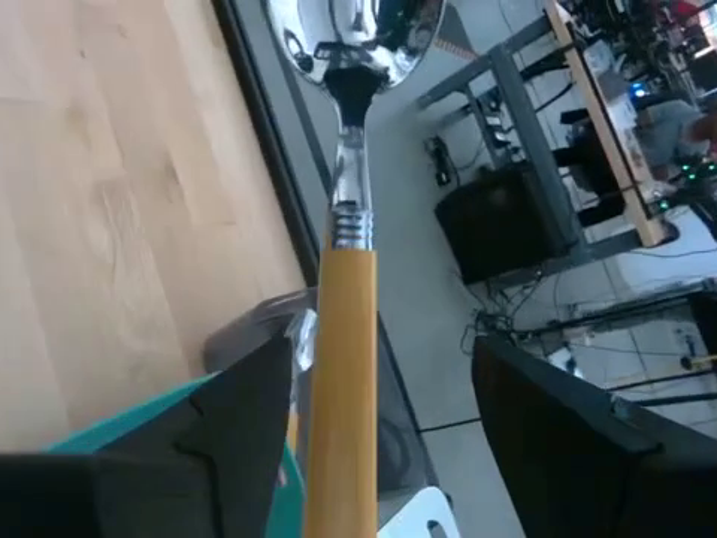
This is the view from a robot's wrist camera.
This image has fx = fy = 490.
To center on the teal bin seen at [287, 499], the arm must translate left.
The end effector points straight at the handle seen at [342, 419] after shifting 0.9 centimeters left and 0.4 centimeters down.
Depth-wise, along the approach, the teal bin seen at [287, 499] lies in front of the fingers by 16.9 centimeters.
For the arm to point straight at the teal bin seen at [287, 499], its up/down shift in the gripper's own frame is 21.5 centimeters down.
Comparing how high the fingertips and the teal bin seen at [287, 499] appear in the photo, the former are higher.
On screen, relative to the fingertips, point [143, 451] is lower.
